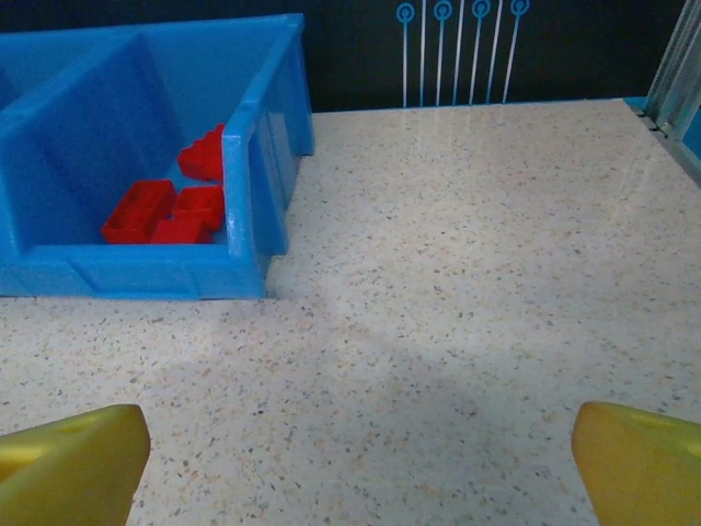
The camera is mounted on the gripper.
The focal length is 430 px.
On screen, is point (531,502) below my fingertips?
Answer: Yes
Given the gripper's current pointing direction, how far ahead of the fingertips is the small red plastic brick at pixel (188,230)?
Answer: Roughly 20.1 cm
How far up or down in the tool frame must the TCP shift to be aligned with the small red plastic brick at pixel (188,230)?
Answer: Down 3.3 cm
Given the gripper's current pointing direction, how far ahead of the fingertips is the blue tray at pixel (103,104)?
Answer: Roughly 26.2 cm
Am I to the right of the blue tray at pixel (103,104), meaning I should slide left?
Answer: Yes
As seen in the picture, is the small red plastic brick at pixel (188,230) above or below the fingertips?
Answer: Above
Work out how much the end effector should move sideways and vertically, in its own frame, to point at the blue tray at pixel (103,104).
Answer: Left 18.5 cm, up 4.2 cm
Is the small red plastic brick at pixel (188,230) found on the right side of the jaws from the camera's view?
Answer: No
